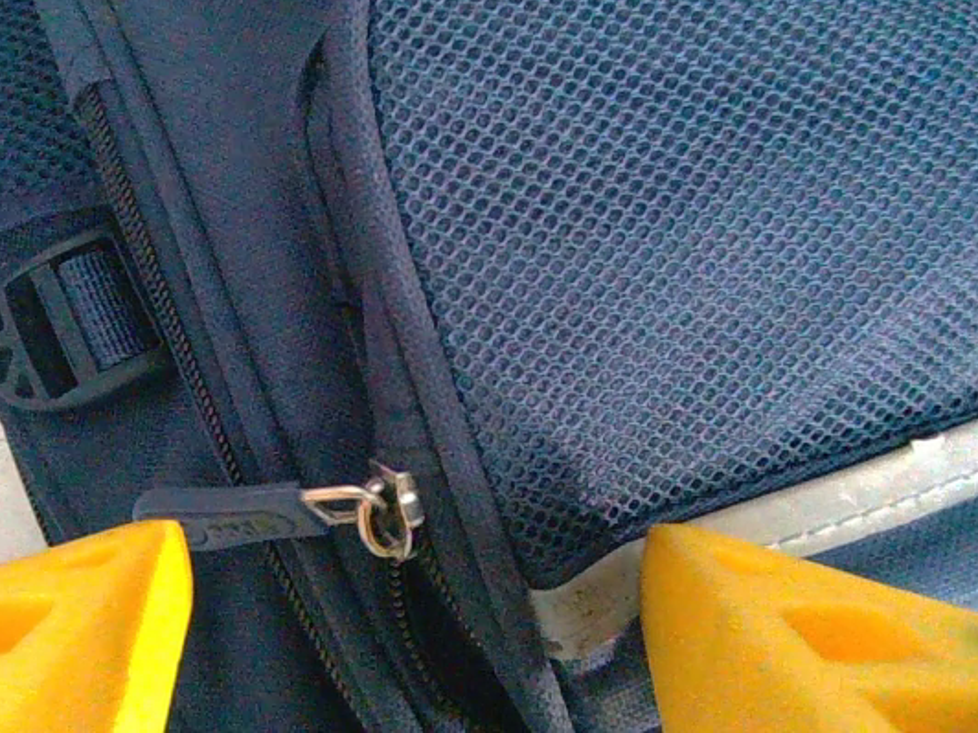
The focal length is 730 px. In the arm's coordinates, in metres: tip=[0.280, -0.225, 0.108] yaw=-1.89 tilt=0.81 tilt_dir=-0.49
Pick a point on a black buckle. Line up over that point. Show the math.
Black buckle: pixel (61, 333)
Spot straight below the gripper: (409, 561)
Gap right in the picture ≈ -0.062 m
Gap up in the picture ≈ 0.041 m
Picture right, in the arm's axes = (cos(yaw), sin(yaw)) = (cos(-1.89), sin(-1.89)) = (-0.314, -0.949)
Picture up, in the arm's axes = (-sin(yaw), cos(yaw)) = (0.949, -0.314)
Move = gap right * picture right + gap up * picture up = -0.062 * (-0.314, -0.949) + 0.041 * (0.949, -0.314) = (0.058, 0.046) m
Target = tip + move = (0.280, -0.225) + (0.058, 0.046) = (0.338, -0.179) m
Length of the move = sqrt(0.058^2 + 0.046^2) = 0.074 m
Lined up before the move (within 0.02 m)? 0.074 >= 0.02, so no
